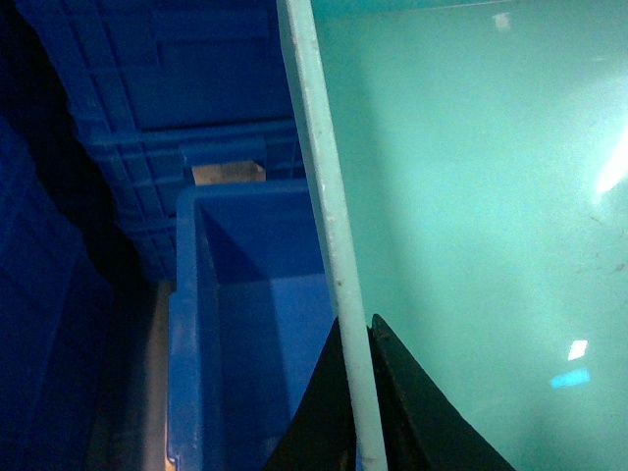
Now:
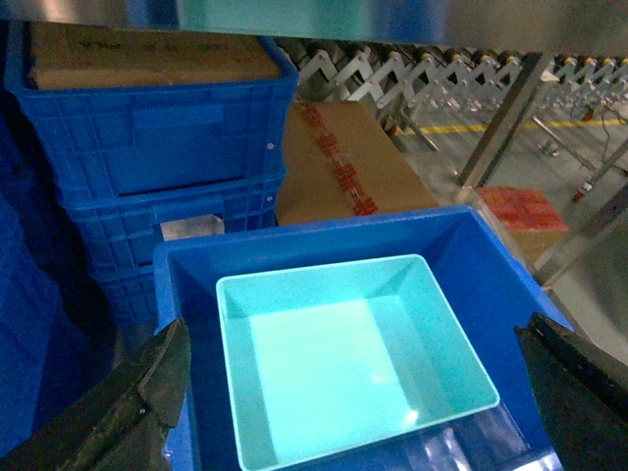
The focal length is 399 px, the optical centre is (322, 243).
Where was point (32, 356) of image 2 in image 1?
[45, 310]
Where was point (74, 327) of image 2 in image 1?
[101, 279]
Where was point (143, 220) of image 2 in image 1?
[172, 162]
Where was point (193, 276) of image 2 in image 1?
[226, 230]
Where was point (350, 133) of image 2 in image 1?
hidden
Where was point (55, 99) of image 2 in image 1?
out of view
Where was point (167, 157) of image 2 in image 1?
[198, 83]
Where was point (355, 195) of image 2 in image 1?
hidden
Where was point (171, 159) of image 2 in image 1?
[203, 86]
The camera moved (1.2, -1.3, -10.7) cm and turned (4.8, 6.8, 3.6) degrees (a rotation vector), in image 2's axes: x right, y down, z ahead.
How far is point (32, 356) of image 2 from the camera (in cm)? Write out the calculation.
In image 1: (45, 310)
Lens distortion: small
Corrected for the turn = (45, 310) rotated by (-4.8, -6.8, -3.6) degrees = (-32, 375)
Shift in x = -32 - 32 = -64 px
Pixels from centre = -32 - 322 = -354 px
Depth = (focal length × move right - pixels from centre × move ahead) / shift = (399 × 1.2 - (-354) × (-10.7)) / (-64) = (478.8 - 3787.8) / (-64) = -3309 / (-64) = 51.7 cm
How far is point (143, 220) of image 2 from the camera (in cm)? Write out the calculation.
In image 1: (172, 162)
Lens distortion: small
Corrected for the turn = (172, 162) rotated by (-4.8, -6.8, -3.6) degrees = (113, 204)
Shift in x = 113 - 143 = -30 px
Pixels from centre = 113 - 322 = -209 px
Depth = (focal length × move right - pixels from centre × move ahead) / shift = (399 × 1.2 - (-209) × (-10.7)) / (-30) = (478.8 - 2236.3) / (-30) = -1757.5 / (-30) = 58.6 cm
